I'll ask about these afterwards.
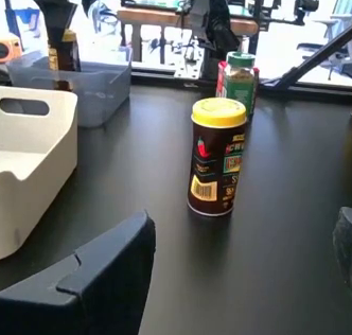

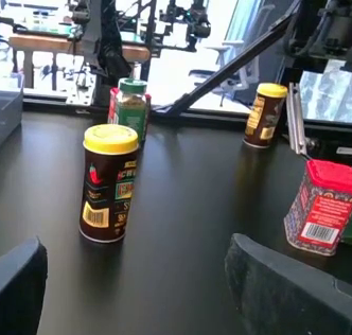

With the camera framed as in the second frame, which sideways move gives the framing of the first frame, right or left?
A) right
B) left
B
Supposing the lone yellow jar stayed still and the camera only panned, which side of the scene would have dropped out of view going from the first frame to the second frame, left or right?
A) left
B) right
A
